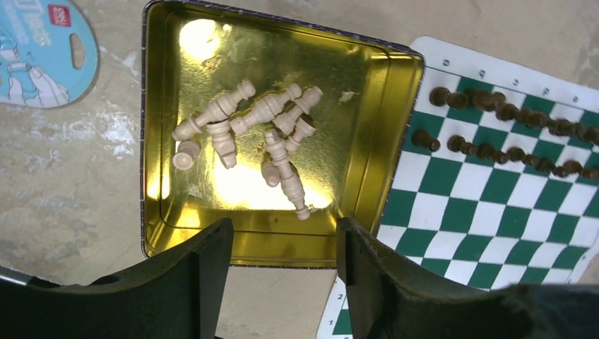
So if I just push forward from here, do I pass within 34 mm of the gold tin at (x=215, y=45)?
No.
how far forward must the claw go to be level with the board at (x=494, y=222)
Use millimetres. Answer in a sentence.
Along the gripper's pointing direction, the board at (x=494, y=222) lies ahead of the fingertips by 97 mm.
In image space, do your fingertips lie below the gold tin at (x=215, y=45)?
Yes.
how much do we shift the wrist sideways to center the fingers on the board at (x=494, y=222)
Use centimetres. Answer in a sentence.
The arm's lateral step to align the jaws with the board at (x=494, y=222) is 21.3 cm to the right.
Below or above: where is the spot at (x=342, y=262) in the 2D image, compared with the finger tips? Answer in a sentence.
The spot at (x=342, y=262) appears below the finger tips in the 2D image.
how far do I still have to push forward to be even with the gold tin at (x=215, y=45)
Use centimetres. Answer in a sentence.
In the pointing direction, the distance still to close between the jaws and the gold tin at (x=215, y=45) is 12.8 cm.
